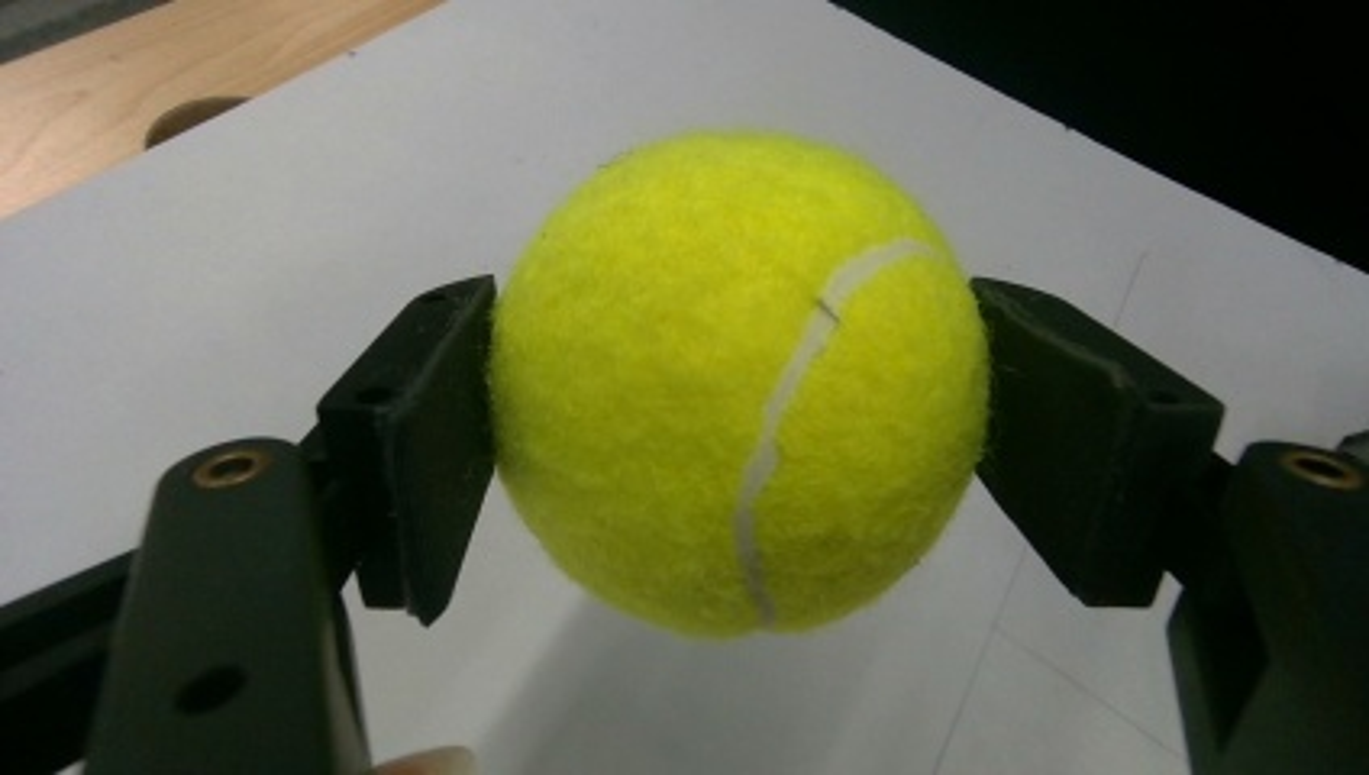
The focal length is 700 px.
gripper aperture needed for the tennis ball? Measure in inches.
My estimate is 2.2 inches.

